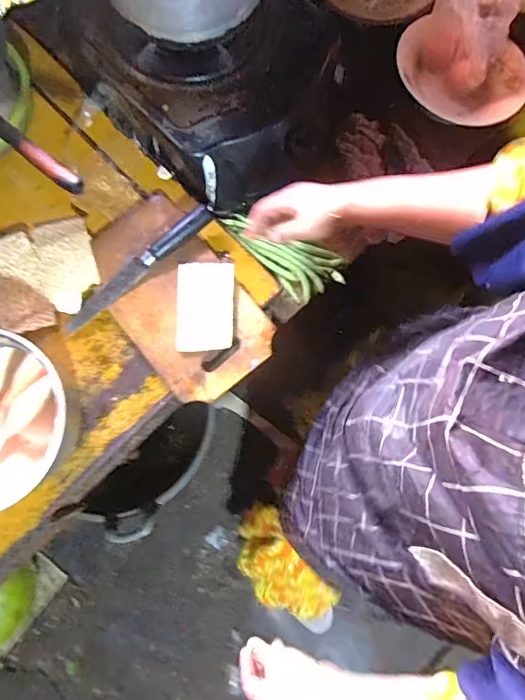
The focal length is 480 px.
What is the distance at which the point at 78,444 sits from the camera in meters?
0.61

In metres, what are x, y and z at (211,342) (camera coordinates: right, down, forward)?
(-0.066, -0.011, 0.608)

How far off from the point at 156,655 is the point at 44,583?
1.069 ft

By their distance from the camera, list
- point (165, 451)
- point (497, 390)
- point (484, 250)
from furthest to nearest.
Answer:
point (165, 451)
point (484, 250)
point (497, 390)

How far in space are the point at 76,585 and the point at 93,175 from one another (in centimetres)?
103.2

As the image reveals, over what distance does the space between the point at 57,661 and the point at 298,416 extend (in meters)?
0.84

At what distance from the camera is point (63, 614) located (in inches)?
47.43

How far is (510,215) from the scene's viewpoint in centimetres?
38.8

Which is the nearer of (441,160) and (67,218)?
(67,218)

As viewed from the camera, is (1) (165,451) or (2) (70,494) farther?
(1) (165,451)

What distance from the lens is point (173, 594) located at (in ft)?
3.95

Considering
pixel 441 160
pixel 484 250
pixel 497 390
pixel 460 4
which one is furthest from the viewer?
pixel 441 160

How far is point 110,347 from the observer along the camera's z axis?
0.63 metres

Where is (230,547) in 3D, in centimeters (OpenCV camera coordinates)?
(-8.3, 48.9, 121.4)

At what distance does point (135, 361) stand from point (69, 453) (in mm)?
141

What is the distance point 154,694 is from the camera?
1.19 m

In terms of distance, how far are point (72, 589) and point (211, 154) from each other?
3.685ft

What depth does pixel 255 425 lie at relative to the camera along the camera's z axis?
127.0cm

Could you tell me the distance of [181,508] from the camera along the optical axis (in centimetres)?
120.7

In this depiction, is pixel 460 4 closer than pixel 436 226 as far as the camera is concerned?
No

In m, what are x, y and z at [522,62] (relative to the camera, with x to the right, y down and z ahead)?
(0.377, -0.420, 0.684)

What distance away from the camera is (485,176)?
427mm

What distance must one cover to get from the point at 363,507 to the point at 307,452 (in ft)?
0.52
